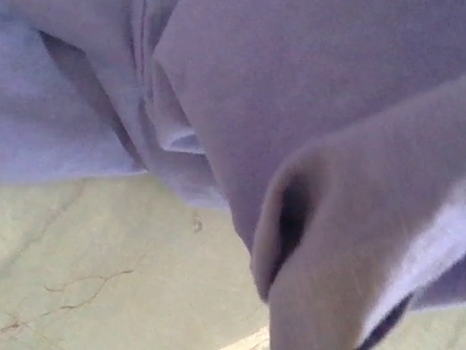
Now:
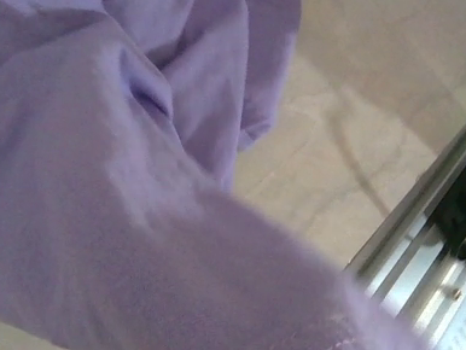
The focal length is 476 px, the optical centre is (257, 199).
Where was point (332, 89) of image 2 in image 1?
out of view
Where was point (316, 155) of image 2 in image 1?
out of view
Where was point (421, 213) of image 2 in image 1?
out of view
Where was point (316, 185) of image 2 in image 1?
out of view
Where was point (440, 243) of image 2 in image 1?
out of view
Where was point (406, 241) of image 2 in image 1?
out of view
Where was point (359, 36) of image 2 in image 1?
out of view
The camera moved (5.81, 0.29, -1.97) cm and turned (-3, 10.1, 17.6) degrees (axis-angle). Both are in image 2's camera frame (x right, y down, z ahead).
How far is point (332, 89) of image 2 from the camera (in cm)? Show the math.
Match in image 1: out of view, so can't triangulate
Depth by eye ≈ 36.5 cm
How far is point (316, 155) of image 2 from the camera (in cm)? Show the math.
Match in image 1: out of view, so can't triangulate
Depth by eye ≈ 35.0 cm
